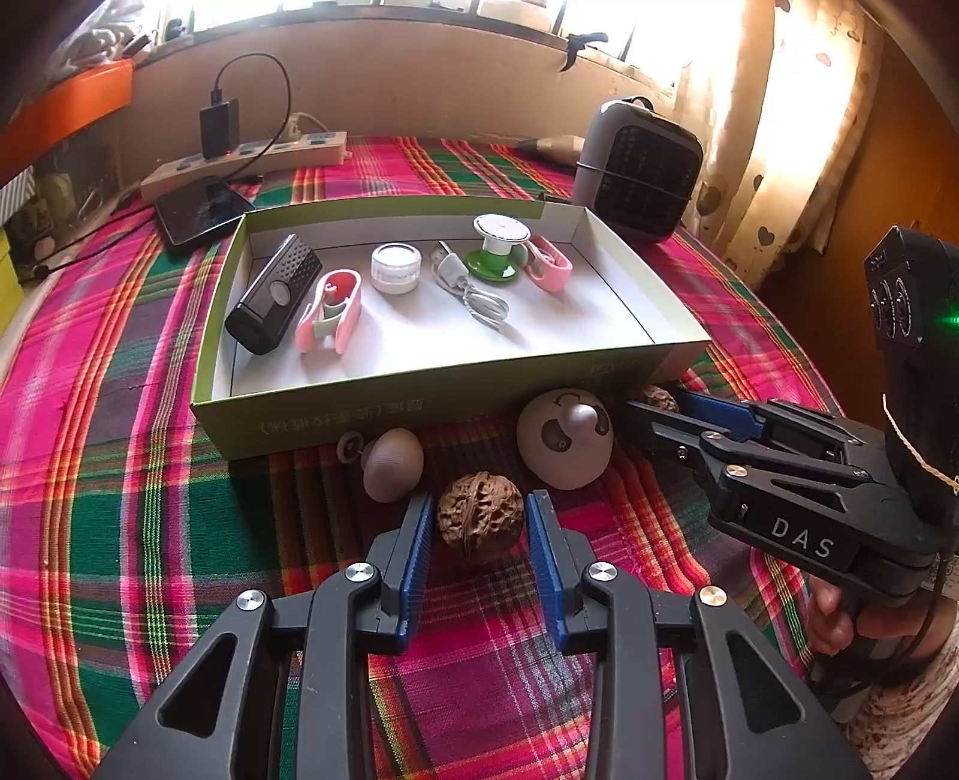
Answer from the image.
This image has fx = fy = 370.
### width of the walnut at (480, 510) more than 0.5 inches?
A) No
B) Yes
B

### Quick one: in the image, is the box at (467, 375) right of the dark phone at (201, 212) or left of it?
A) left
B) right
B

### If the box at (467, 375) is your reference, is the walnut up or down in this image?
A) up
B) down
B

### Is the dark phone farther from the camera or closer to it than the box at (467, 375)?
A) farther
B) closer
A

### To reach the dark phone, does the walnut need to go left or right, judging by the image?
A) left
B) right
A

### In the camera view, which way is the walnut from the pink clip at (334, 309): left or right?
A) left
B) right
B

